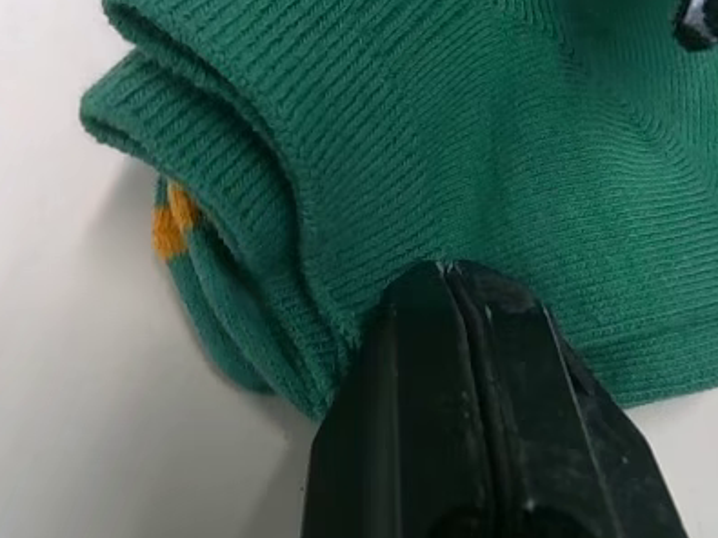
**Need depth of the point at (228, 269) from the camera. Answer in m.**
Close to 0.087 m.

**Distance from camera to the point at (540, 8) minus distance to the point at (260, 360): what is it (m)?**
By about 0.021 m.

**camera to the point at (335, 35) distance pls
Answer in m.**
I'd say 0.082 m.

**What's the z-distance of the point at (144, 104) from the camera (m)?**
Around 0.074 m.

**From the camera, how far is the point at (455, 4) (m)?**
Depth: 0.098 m.

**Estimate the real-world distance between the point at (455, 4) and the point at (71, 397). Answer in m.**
I get 0.078 m.

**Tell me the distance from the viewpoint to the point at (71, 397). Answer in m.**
Roughly 0.106 m.

